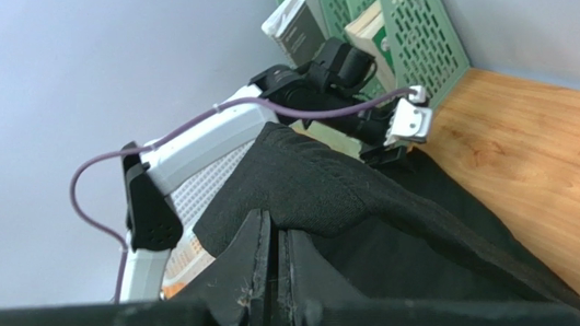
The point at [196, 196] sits 101.7 centimetres from the camera.
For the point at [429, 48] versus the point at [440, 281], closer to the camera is the point at [440, 281].
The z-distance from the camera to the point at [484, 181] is 70.3 centimetres.
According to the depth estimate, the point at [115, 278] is 102.5 centimetres from the camera.
